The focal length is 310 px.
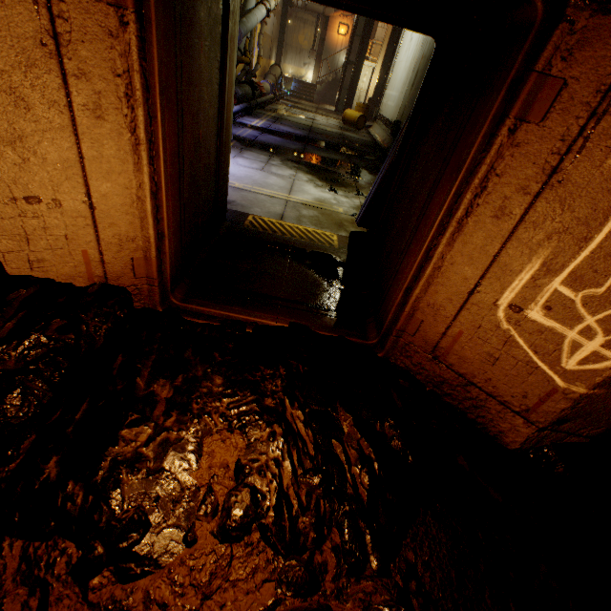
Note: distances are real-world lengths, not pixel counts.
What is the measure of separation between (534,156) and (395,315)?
1.39 m

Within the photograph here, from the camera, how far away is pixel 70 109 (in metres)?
1.58

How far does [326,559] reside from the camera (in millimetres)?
1444

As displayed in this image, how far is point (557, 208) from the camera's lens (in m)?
1.67

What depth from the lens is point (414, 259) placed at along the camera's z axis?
2.34 meters

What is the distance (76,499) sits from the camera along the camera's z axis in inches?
54.1

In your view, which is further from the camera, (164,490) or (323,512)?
(323,512)

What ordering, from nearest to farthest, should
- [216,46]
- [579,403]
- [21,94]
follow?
1. [21,94]
2. [579,403]
3. [216,46]

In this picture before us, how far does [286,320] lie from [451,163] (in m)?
1.76

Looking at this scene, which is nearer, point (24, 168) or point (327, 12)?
point (24, 168)

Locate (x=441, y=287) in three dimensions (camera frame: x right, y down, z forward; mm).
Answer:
(994, -129, 2232)

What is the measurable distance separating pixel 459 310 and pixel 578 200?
90 cm

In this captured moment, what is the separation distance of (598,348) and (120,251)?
3.09 m

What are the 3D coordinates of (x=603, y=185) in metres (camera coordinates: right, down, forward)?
(1.49, -0.60, 1.53)

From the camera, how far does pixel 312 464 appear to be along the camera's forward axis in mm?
1760

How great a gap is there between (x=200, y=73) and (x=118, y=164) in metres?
1.14

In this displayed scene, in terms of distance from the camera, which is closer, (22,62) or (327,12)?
(22,62)

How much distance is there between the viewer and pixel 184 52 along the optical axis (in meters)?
2.07

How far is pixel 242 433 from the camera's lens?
1.82 metres

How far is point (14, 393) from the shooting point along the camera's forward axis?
1614 millimetres

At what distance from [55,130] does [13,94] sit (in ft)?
0.62

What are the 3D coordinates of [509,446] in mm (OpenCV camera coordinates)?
(1551, 1071, 2324)

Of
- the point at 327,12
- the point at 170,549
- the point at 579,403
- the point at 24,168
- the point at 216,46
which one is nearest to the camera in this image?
the point at 170,549
